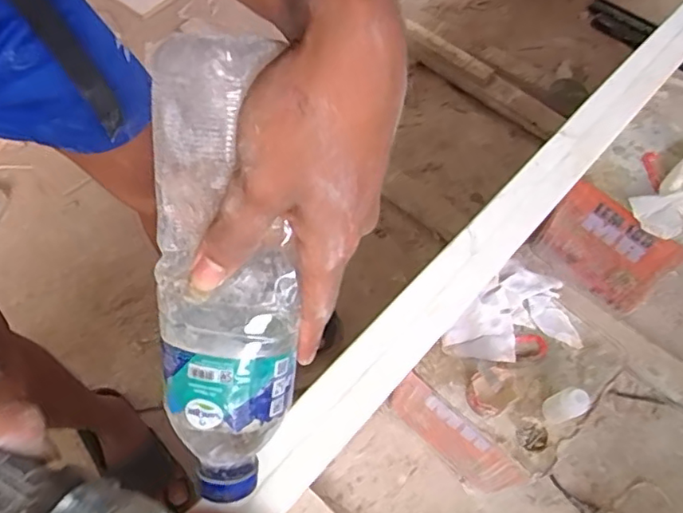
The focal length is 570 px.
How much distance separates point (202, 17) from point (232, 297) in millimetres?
1519

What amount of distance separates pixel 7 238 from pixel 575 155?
1.22 m

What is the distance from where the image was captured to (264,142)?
21.0cm

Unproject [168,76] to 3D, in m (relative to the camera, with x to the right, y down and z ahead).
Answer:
(-0.068, -0.071, 0.231)

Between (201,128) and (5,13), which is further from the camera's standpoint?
(5,13)

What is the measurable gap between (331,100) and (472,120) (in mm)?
1238

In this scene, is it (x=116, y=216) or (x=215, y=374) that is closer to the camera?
(x=215, y=374)

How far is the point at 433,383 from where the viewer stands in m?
0.78

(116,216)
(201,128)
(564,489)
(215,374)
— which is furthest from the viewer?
(116,216)

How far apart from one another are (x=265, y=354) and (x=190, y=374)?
0.04m

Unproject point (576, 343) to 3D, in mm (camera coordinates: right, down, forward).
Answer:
(340, 126, 807)

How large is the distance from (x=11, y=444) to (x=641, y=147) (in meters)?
1.02

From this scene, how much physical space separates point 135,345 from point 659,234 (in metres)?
0.94

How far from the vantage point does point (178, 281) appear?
0.26m

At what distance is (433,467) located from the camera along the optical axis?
1.00m

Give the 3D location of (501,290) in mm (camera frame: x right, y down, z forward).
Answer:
(234, 49, 822)

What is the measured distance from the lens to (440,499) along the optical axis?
962 mm

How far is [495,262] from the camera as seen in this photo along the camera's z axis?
39.0cm

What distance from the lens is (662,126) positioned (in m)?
1.01

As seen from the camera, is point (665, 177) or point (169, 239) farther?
point (665, 177)

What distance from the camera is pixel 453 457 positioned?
3.080 feet

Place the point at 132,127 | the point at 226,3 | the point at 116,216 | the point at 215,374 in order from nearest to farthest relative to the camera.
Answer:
the point at 215,374, the point at 132,127, the point at 116,216, the point at 226,3

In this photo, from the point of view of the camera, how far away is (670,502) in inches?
37.33
